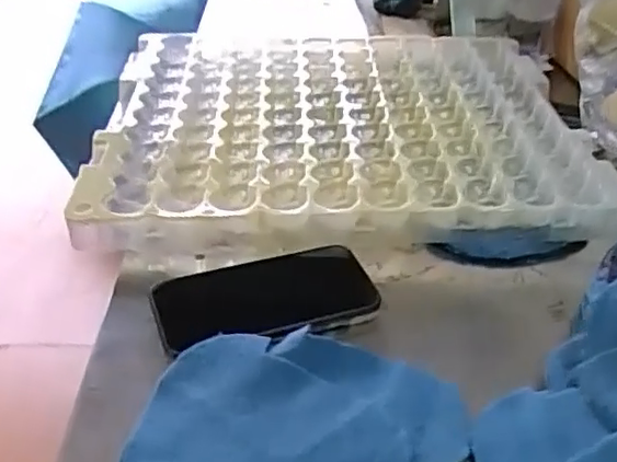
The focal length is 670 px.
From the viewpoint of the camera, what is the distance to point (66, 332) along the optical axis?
1586mm

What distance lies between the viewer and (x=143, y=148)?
2.043 ft

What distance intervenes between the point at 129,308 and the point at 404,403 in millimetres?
196

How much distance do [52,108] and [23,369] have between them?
2.512 ft

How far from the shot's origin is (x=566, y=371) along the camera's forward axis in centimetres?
40.4

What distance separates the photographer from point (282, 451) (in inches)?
14.15

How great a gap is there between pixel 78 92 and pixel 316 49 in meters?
1.197

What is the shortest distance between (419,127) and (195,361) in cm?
35.1

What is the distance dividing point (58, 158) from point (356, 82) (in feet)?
4.658

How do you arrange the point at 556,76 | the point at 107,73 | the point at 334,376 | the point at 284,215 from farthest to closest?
the point at 107,73
the point at 556,76
the point at 284,215
the point at 334,376

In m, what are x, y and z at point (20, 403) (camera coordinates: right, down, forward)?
(-0.616, 0.371, 1.471)

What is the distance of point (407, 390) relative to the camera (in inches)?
15.92

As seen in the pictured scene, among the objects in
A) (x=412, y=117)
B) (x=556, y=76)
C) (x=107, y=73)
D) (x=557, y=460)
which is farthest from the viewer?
(x=107, y=73)

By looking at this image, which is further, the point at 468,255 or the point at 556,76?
the point at 556,76

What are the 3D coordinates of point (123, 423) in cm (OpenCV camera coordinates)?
(-10.2, 10.7, 37.7)

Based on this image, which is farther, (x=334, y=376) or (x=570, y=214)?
(x=570, y=214)

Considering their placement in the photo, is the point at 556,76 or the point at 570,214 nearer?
the point at 570,214

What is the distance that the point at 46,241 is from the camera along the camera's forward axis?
71.07 inches

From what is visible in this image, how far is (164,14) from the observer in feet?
6.179

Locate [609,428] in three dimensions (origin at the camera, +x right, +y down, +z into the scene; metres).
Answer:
(0.168, 0.110, 0.362)

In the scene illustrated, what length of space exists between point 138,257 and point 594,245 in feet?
1.205

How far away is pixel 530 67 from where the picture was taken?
31.02 inches

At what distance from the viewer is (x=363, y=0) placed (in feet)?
3.329
